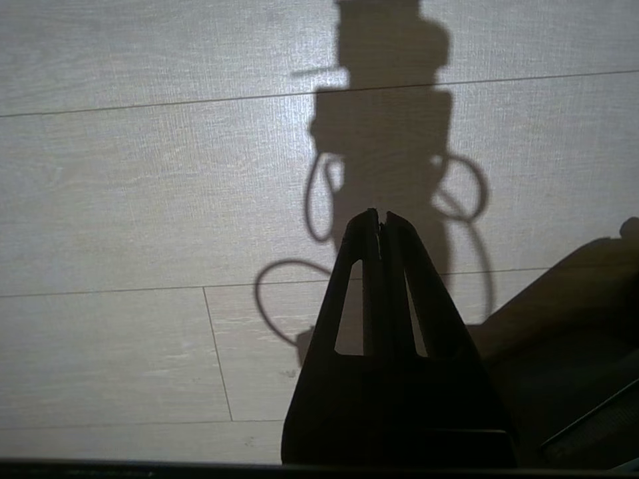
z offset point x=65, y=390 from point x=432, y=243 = 10.7 centimeters
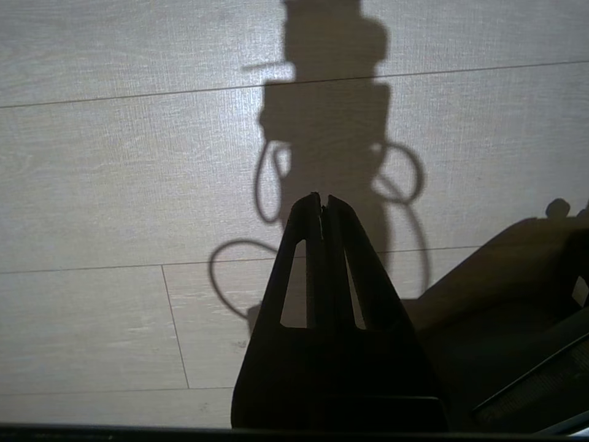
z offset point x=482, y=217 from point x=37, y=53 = 6.3 centimeters
